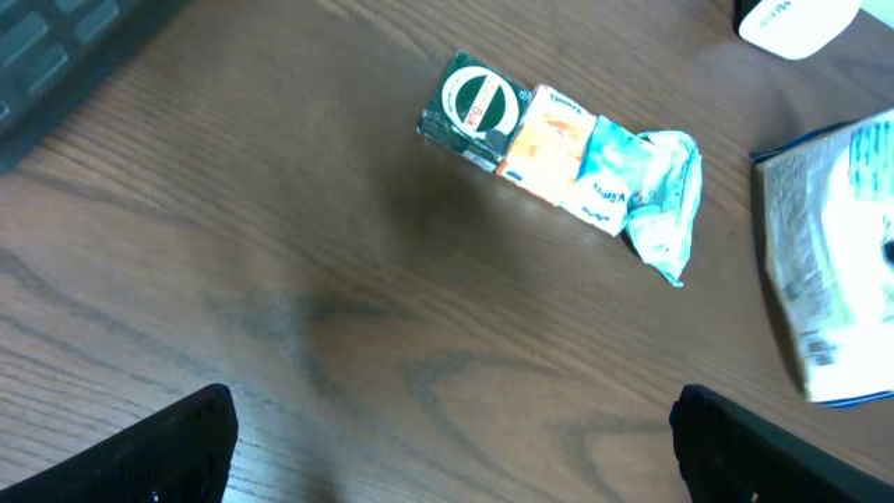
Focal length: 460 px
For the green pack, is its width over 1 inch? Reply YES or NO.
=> YES
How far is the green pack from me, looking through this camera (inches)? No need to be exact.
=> 12 inches, roughly.
